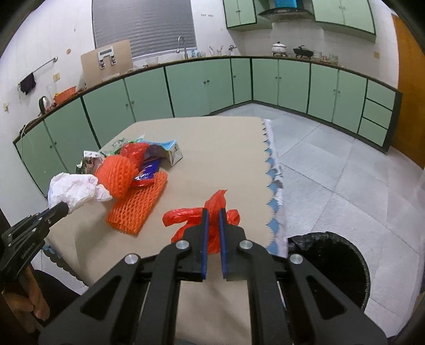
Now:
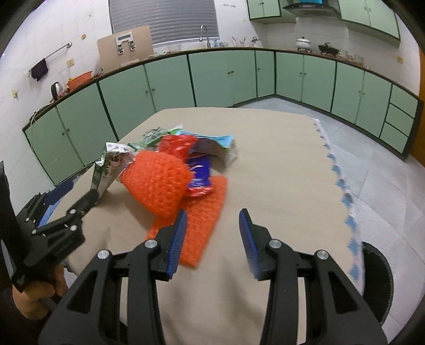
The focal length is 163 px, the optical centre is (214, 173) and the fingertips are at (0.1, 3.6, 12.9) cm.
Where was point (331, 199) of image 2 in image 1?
[258, 185]
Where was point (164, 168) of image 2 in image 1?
[117, 165]
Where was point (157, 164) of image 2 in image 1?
[114, 163]
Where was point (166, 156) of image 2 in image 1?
[120, 158]
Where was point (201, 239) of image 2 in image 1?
[141, 215]
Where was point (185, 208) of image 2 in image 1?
[133, 194]
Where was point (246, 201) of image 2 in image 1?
[183, 189]
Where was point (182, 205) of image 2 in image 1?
[132, 192]
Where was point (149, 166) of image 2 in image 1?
[110, 165]
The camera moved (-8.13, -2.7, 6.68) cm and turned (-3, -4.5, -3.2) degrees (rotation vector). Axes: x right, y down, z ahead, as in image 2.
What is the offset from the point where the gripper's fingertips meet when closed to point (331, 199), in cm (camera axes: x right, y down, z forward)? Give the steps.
In image 1: (258, 185)
Lens distortion: too large to triangulate
Estimated depth ≈ 19.6 cm
Right of the camera ≈ 17.6 cm
Down from the camera ≈ 3.9 cm
Offset = (right, down, depth) − fingertips = (17.6, 3.9, 19.6) − (0.1, 3.6, 12.9) = (17.5, 0.3, 6.7) cm
Would the fingertips close on that exact spot? no
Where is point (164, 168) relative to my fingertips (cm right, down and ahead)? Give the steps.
In image 1: (117, 165)
Lens distortion: too large to triangulate
Estimated depth ≈ 17.3 cm
Right of the camera ≈ -5.5 cm
Down from the camera ≈ -0.5 cm
Offset = (right, down, depth) − fingertips = (-5.5, -0.5, 17.3) − (0.1, 3.6, 12.9) = (-5.6, -4.1, 4.4) cm
Would the fingertips close on that exact spot? no
